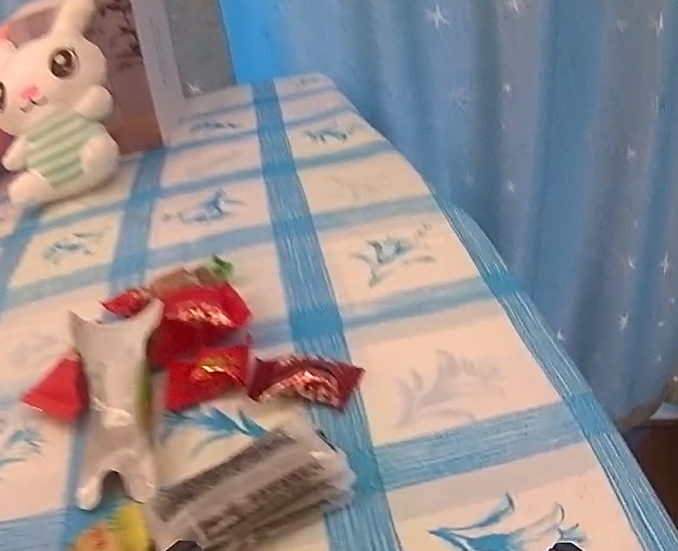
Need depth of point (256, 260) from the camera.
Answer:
Around 42.2cm.
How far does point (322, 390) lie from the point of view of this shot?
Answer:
It's about 29.9cm away.
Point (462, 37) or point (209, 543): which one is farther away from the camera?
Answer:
That would be point (462, 37).
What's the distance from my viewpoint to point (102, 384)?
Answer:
Around 29.5cm.
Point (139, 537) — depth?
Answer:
I'd say 23.4cm.
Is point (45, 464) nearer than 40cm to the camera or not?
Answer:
yep
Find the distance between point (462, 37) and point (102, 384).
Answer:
~64.9cm
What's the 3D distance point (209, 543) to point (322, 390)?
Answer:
Estimated: 9.7cm.
